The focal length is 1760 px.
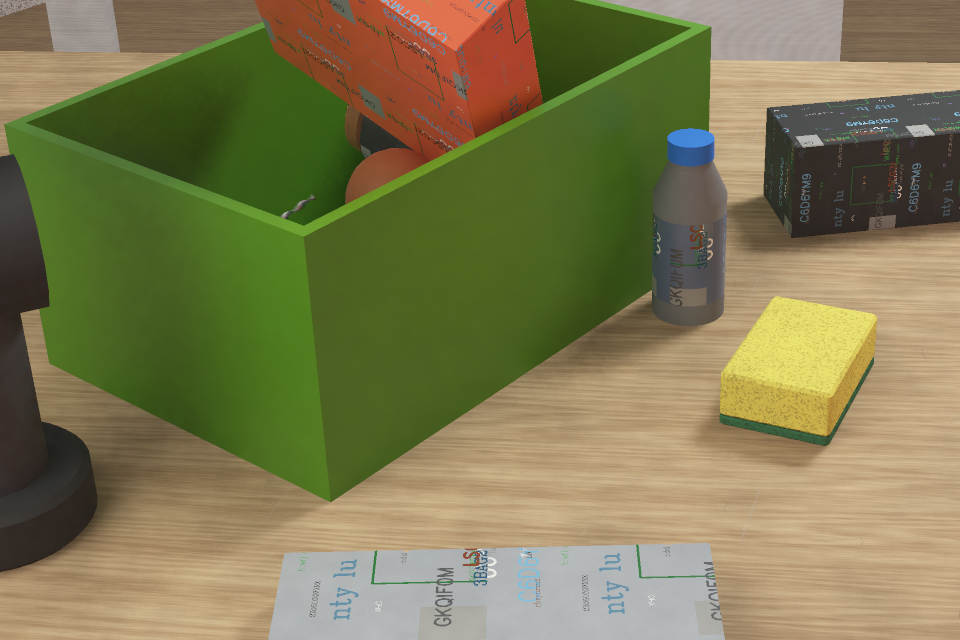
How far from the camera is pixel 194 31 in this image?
381.2 centimetres

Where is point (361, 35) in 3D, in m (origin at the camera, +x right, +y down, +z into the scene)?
(-0.070, -0.169, 1.044)

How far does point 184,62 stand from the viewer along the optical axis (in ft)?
3.80

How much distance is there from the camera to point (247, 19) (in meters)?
3.87

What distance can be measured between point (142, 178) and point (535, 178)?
235 mm

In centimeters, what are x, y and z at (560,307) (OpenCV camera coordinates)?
(5.2, -0.8, 112.9)

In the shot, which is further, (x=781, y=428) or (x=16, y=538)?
(x=781, y=428)

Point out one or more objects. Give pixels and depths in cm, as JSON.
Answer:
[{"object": "bottle", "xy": [689, 233], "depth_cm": 113.0}]

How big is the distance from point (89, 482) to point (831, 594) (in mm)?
413

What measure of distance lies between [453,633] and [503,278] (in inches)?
10.96

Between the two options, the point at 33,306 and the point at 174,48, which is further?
the point at 174,48

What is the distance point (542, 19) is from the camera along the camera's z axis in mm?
1252

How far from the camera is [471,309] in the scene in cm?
105.5

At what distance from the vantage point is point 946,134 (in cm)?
124.3

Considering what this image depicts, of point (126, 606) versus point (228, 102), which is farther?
point (228, 102)

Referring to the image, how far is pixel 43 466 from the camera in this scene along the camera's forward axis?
98.2cm

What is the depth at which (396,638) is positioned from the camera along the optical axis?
0.86 meters

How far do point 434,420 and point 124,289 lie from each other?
20.2 centimetres
